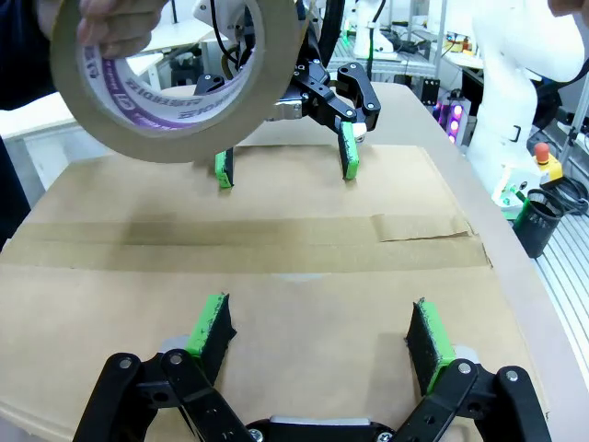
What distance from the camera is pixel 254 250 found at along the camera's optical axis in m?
0.19

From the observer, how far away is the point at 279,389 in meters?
0.13

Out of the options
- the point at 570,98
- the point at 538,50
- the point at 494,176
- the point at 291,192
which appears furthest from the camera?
the point at 570,98

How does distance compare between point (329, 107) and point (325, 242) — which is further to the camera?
point (329, 107)

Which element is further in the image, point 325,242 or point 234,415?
point 325,242

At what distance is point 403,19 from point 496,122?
7.291ft

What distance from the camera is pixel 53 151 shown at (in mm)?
1075

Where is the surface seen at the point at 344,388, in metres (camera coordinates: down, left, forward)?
(0.068, -0.021, 0.127)

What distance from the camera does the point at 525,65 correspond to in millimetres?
420

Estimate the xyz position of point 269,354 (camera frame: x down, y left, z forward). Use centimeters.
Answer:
(5.8, 1.1, 14.1)

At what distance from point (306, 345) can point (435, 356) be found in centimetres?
6.3

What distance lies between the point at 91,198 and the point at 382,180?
23.1cm

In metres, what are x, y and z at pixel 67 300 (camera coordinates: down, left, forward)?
(0.043, 0.132, 0.159)

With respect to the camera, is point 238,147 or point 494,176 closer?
point 238,147

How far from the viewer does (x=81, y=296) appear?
162 mm

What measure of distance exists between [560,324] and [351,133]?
28.2 cm

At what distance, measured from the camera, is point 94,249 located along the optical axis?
19.2 cm

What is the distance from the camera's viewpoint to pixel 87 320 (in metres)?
0.15

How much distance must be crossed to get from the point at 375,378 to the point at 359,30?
5.495 feet

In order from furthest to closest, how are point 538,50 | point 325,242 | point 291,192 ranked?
point 538,50
point 291,192
point 325,242

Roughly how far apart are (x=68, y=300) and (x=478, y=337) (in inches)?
8.73

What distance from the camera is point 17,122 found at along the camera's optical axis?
2.411 feet

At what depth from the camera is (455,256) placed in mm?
184
